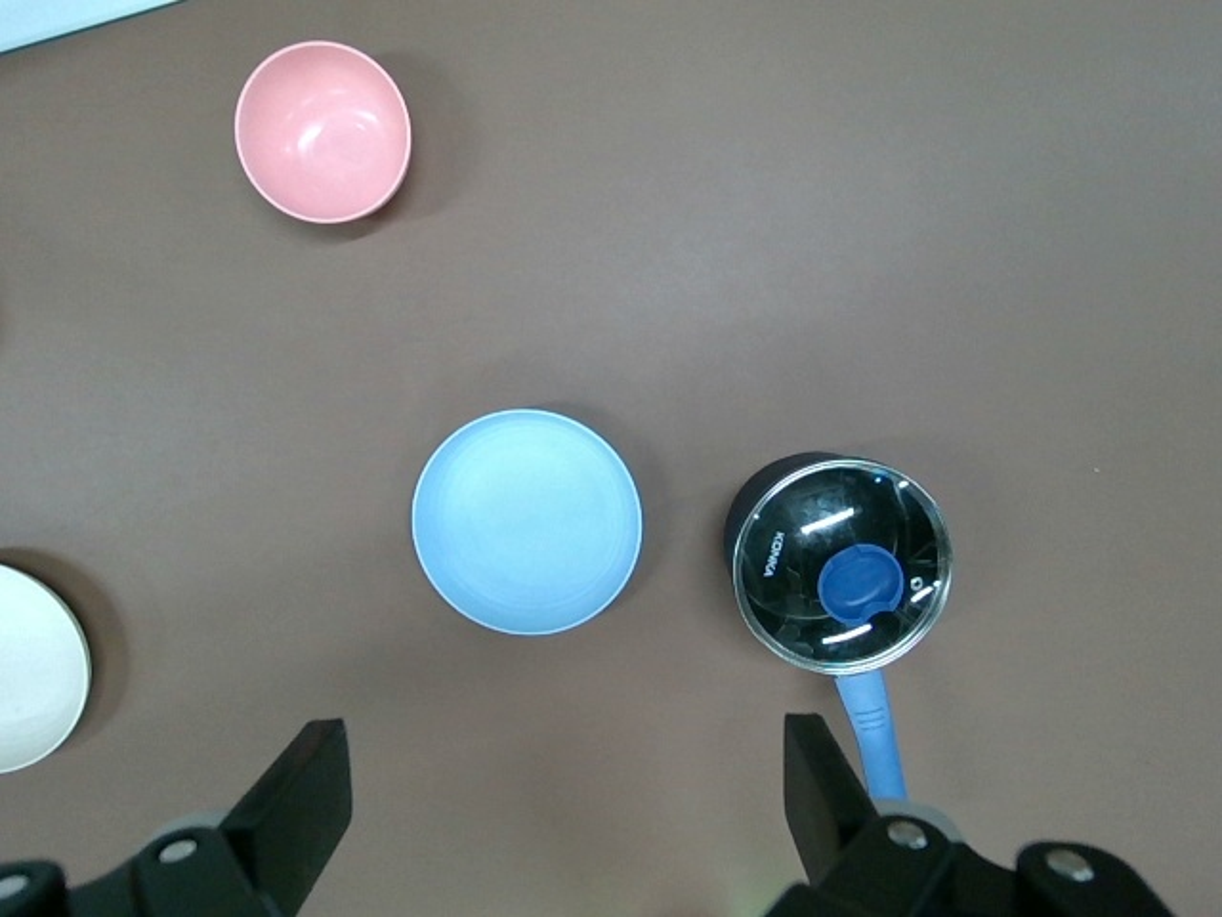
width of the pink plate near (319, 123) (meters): 0.133
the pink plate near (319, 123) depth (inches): 23.6
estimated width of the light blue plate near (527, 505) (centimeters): 19.8
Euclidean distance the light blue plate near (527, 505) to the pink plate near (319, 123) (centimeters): 35.9
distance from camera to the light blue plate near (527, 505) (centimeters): 64.8
